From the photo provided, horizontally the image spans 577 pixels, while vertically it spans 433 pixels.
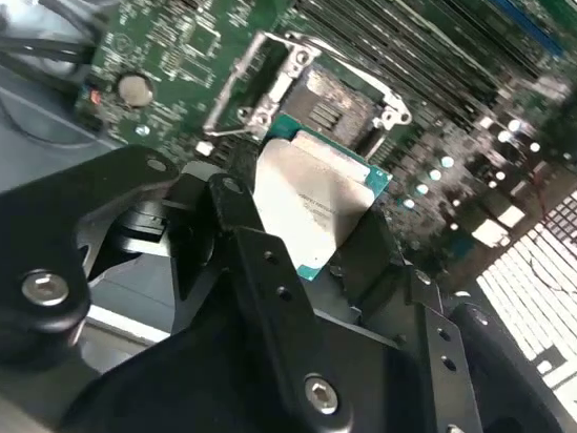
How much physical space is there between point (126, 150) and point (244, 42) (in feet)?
0.59

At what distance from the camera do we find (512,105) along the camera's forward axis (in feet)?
0.94

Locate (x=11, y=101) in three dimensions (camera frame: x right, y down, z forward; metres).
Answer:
(-0.171, -0.071, 0.249)

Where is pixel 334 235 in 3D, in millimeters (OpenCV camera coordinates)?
(16, 7, 149)

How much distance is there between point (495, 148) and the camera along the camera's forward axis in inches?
11.93

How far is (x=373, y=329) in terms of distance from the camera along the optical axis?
113mm

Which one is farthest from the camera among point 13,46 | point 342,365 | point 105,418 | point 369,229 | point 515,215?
point 515,215

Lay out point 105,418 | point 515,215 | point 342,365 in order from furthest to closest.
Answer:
point 515,215
point 342,365
point 105,418

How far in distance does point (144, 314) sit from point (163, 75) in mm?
158

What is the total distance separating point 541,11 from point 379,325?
203 millimetres

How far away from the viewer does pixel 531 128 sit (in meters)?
0.30

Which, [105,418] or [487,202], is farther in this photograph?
[487,202]

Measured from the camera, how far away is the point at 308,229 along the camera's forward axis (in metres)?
0.15

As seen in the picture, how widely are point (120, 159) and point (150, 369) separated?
5.5 centimetres

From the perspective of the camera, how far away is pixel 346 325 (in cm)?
9.1

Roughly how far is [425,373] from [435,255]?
0.29 m

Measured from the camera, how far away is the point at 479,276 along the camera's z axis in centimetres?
32.1

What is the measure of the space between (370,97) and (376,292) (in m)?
0.18

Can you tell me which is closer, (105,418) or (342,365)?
(105,418)

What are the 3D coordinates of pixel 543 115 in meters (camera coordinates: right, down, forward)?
(0.179, -0.071, 0.293)

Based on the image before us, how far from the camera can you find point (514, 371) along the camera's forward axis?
97mm

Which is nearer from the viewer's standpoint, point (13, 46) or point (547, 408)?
point (547, 408)

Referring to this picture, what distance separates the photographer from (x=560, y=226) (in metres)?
0.28
